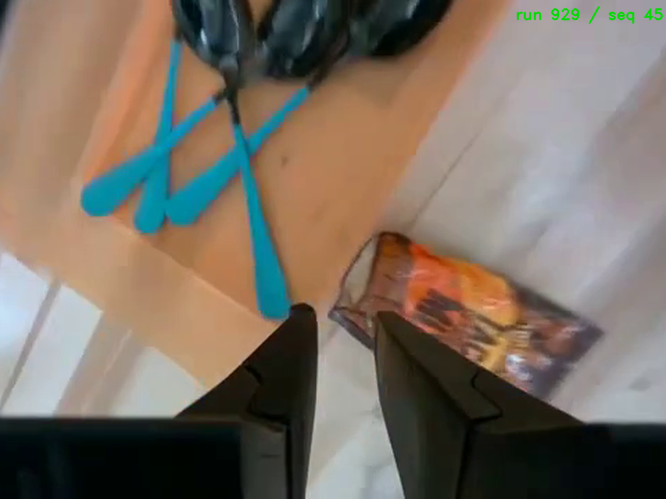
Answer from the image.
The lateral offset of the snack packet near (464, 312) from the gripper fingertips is 6.8 centimeters right.
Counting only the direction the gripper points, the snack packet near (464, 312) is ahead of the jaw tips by 10.5 centimeters.
